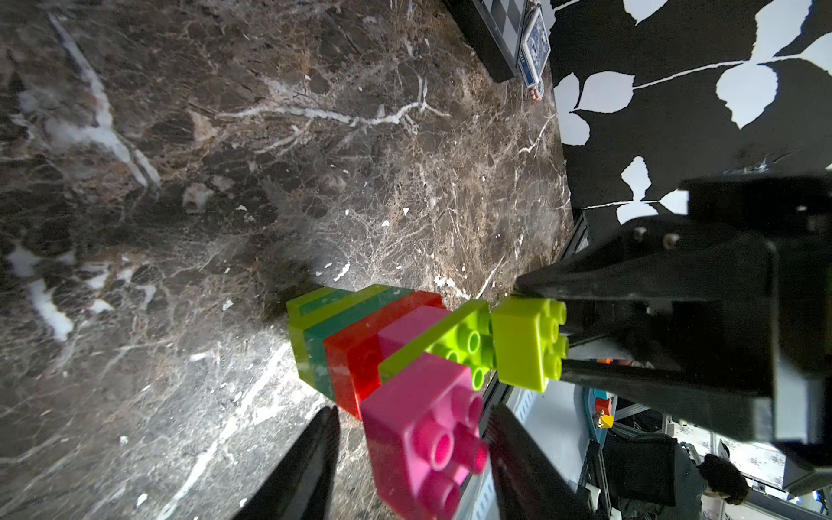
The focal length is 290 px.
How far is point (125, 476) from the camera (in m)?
0.141
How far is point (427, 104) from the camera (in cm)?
29.7
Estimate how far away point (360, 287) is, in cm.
24.0
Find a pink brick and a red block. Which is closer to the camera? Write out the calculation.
Pink brick: pixel (420, 414), depth ≈ 7.6 cm
Red block: pixel (353, 352), depth ≈ 12.2 cm
Compare the depths: 7.6 < 12.2
Answer: pink brick
